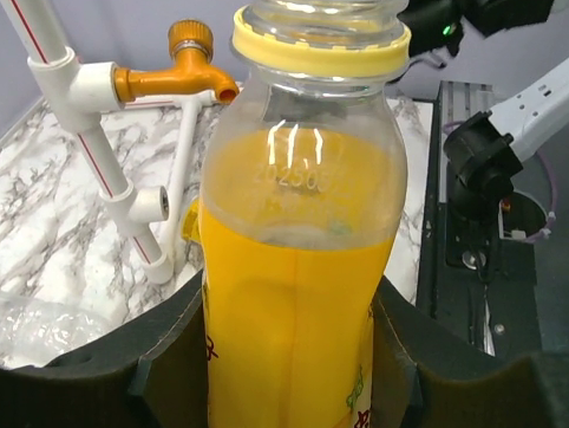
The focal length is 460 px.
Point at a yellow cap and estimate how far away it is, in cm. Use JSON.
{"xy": [295, 58], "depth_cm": 6.8}
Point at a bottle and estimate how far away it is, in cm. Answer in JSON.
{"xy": [306, 168], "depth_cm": 7.6}
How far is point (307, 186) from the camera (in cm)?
7.7
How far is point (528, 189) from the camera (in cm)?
68.8
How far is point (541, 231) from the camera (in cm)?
63.2
